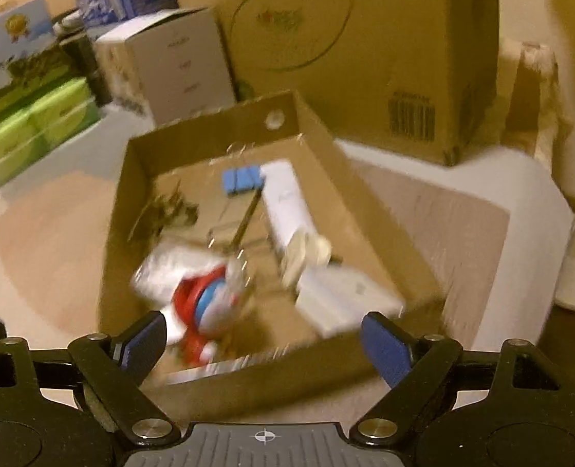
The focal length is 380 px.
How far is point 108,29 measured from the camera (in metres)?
0.555

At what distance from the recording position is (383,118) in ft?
1.343

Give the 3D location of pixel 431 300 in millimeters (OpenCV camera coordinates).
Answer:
(82, 38, 205)

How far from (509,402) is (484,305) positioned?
0.772 feet

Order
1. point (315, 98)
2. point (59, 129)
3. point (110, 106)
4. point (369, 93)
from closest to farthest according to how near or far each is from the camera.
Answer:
point (369, 93) < point (315, 98) < point (59, 129) < point (110, 106)

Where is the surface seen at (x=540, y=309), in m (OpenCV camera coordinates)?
(0.208, 0.063, 0.262)

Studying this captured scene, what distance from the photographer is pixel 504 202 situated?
341 mm

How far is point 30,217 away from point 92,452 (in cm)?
54.6

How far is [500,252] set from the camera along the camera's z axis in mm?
300

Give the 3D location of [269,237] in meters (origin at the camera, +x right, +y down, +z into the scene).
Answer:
(-0.017, 0.004, 0.359)

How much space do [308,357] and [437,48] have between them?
296 millimetres

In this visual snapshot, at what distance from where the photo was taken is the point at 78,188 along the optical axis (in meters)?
0.496

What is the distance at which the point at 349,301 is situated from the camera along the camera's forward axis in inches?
8.91

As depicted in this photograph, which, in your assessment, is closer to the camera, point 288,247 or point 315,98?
point 288,247

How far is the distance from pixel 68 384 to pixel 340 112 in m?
0.423

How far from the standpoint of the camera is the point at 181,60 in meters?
0.451

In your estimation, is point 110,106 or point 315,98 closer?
point 315,98

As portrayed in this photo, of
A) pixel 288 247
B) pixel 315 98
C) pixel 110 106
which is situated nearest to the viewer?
pixel 288 247

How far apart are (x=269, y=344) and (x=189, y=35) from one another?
0.394 metres

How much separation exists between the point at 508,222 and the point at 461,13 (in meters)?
0.208

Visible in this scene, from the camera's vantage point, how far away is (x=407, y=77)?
35.6 centimetres

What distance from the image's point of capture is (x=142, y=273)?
0.310 m

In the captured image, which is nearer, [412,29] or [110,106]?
[412,29]
